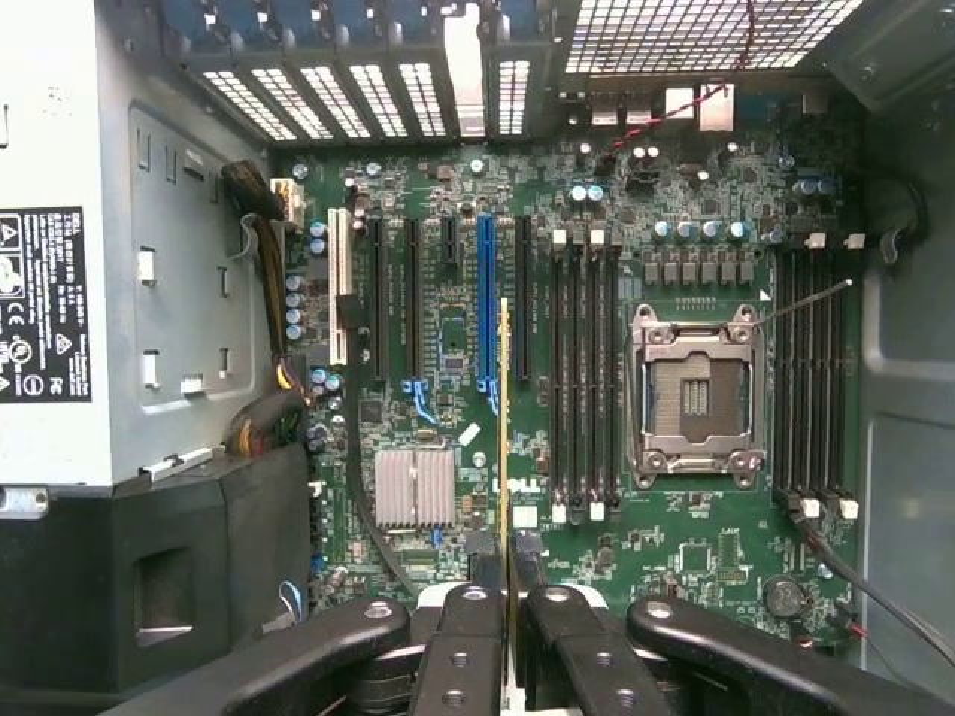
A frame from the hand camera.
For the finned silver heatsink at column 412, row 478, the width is 4.4 cm.
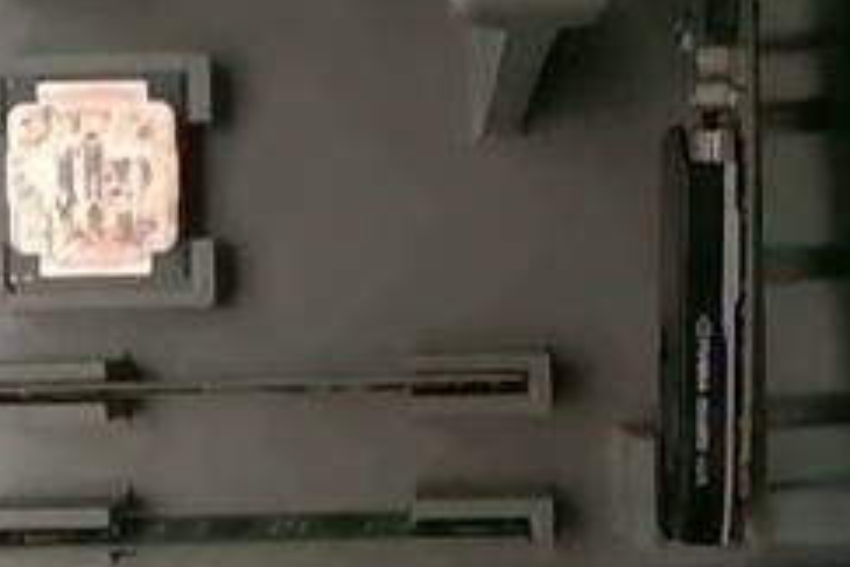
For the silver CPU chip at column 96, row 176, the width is 4.4 cm.
